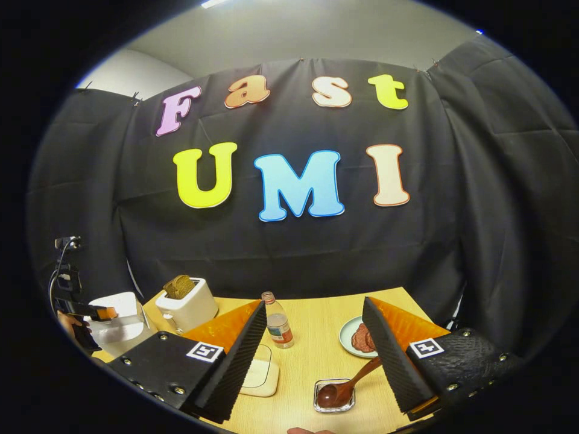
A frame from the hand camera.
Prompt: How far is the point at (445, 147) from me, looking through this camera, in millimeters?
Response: 650 mm.

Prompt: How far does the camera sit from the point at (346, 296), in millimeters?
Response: Close to 667 mm.

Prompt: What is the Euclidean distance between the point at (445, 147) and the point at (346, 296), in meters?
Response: Around 0.912 m.

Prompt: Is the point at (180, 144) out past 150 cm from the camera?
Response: nope

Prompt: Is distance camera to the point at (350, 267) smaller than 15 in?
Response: nope

